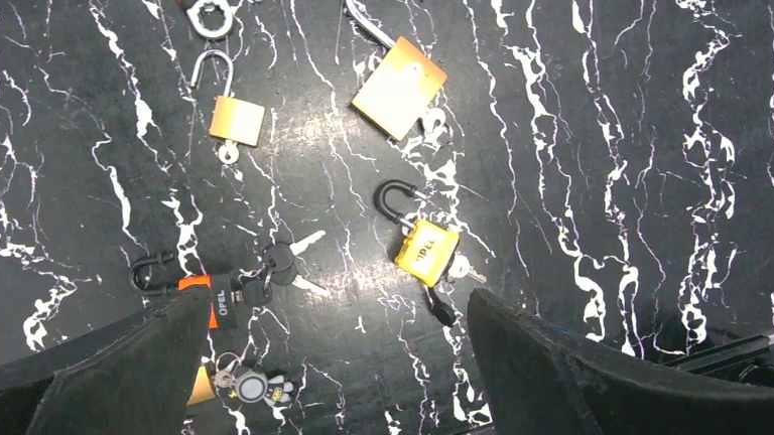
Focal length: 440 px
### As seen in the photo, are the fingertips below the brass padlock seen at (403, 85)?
Yes.

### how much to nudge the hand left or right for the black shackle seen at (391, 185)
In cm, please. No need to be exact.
Something like 4 centimetres to the right.

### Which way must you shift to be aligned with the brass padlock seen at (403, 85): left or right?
My answer: right.

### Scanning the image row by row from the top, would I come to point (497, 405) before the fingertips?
No.

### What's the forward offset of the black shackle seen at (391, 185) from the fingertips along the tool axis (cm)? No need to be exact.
19 centimetres more.

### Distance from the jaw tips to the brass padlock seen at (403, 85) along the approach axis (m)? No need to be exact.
The brass padlock seen at (403, 85) is 0.23 metres ahead.

